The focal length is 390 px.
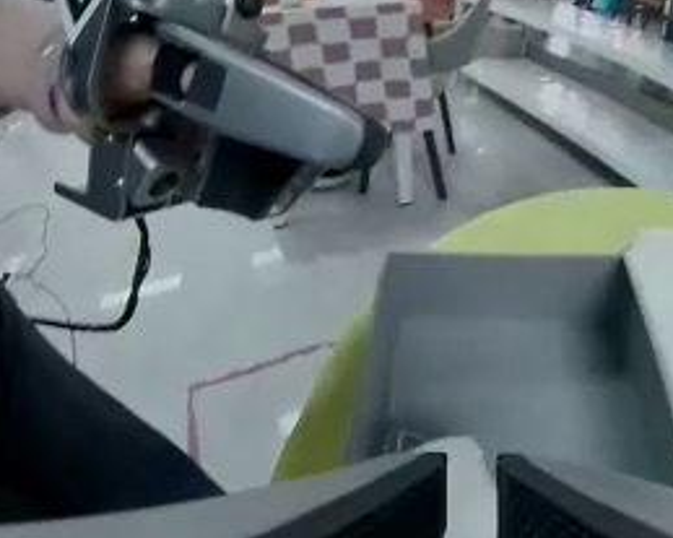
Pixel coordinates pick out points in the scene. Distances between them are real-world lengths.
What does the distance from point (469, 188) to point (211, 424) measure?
4.251 feet

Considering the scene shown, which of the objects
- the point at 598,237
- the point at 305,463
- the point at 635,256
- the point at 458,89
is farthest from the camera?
the point at 458,89

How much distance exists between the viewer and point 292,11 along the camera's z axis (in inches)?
40.88

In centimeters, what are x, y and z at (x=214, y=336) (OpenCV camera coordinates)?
(-36.9, 19.9, 121.7)

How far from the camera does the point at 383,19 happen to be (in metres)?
1.063

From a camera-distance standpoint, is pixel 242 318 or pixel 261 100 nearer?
pixel 261 100

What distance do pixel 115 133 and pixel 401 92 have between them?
1.165 m

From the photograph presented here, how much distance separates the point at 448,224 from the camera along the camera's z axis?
1.439 m

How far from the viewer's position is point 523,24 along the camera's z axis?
2418mm

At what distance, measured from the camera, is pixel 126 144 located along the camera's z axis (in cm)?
20.8

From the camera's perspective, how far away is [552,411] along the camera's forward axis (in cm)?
17.5

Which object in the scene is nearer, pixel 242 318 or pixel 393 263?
pixel 393 263

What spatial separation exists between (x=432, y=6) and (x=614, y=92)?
137.0cm

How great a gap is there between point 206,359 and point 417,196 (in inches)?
39.27

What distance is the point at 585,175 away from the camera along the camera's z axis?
5.085 ft

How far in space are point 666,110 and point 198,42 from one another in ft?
7.609

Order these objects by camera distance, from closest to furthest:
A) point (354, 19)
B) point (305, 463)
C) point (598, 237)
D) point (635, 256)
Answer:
point (635, 256)
point (305, 463)
point (598, 237)
point (354, 19)

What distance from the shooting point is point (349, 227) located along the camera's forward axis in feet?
4.930

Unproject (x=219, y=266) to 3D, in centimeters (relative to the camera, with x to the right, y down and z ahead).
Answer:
(-41.2, -0.9, 143.9)

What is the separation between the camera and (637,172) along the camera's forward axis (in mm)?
1224

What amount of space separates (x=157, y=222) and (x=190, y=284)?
0.464 meters

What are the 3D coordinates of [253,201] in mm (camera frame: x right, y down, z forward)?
(-47, -37, 225)

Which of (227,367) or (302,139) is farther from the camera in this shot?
(227,367)
